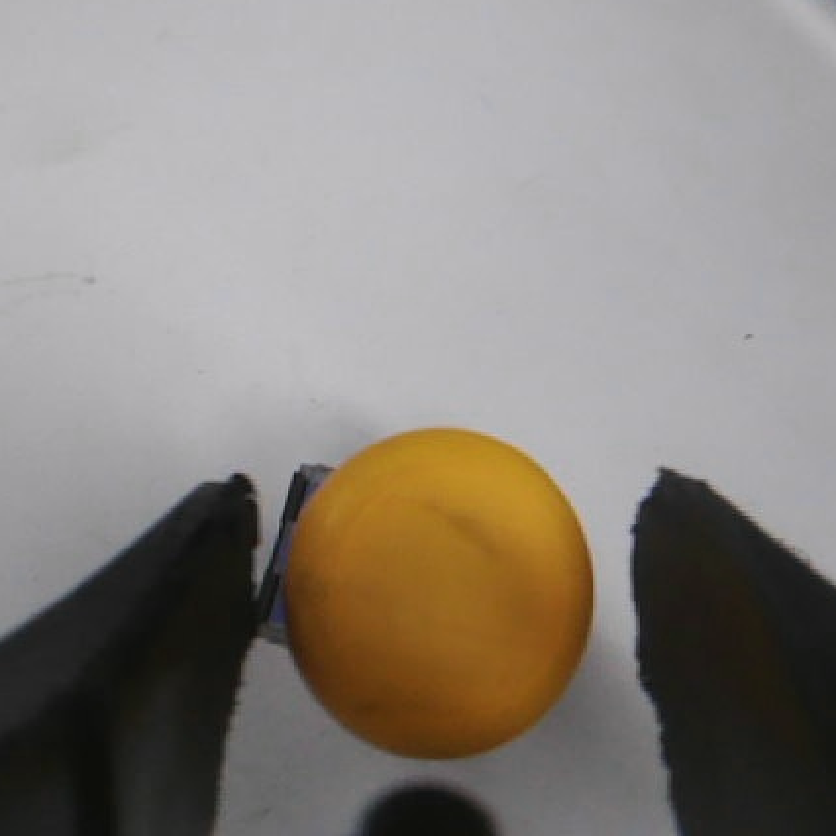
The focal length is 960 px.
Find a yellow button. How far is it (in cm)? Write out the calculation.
Location: (438, 581)
Edge pixels: (438, 430), (438, 756)
Apparent size = 756 − 430 = 326 px
Real size ≈ 3.8 cm
Depth = focal length × real size / apparent size = 960 × 3.8 / 326 = 11.2 cm
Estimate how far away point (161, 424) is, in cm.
18.2
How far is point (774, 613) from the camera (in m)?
0.09
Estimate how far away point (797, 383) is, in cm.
21.3
